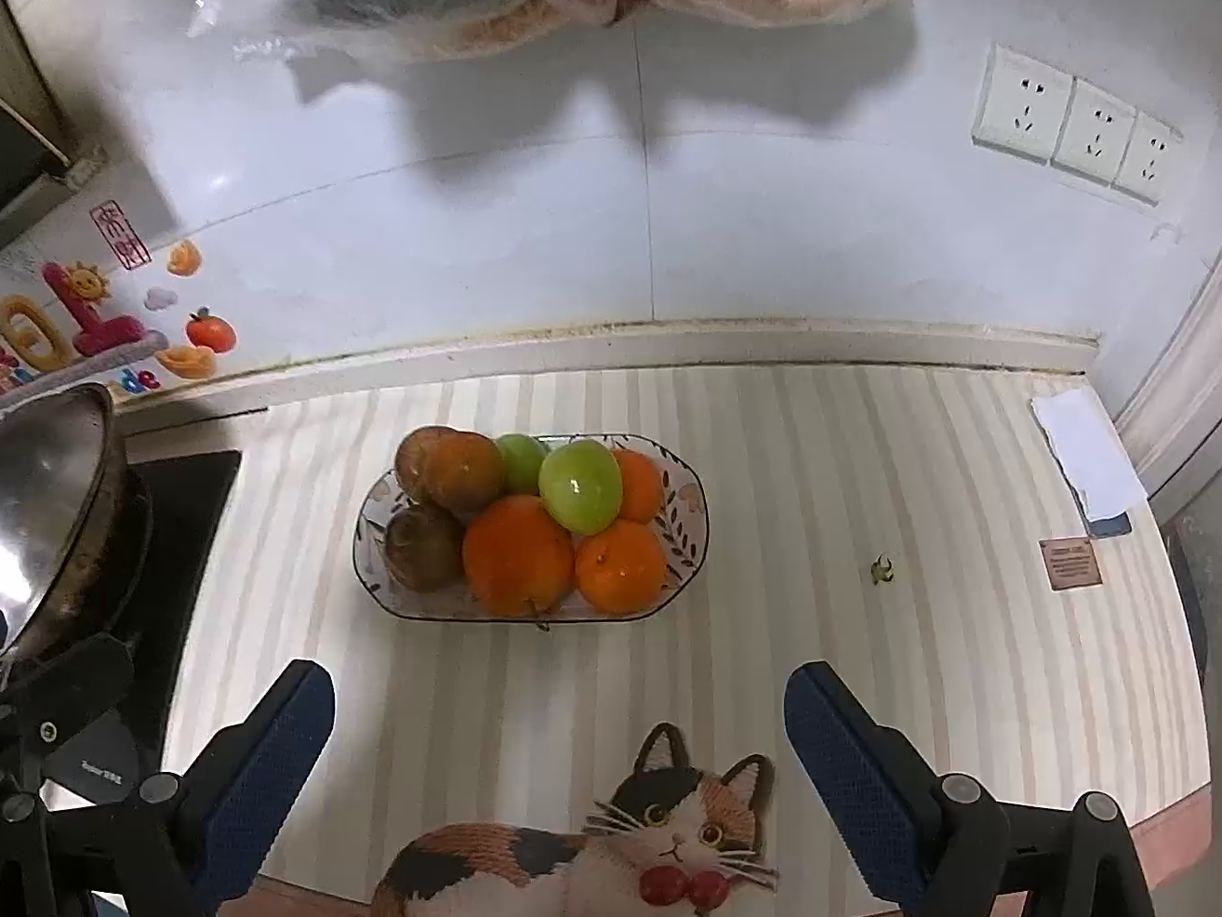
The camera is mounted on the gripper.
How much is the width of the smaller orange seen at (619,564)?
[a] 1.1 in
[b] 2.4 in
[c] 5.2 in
[b]
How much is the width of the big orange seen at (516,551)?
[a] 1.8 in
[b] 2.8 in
[b]
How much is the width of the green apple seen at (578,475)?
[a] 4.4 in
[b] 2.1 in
[b]
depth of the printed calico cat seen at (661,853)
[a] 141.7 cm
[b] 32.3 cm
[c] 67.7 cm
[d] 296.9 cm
[b]
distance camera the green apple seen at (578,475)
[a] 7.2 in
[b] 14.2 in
[b]
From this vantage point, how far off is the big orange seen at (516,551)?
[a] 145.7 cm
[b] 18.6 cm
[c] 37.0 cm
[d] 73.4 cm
[c]
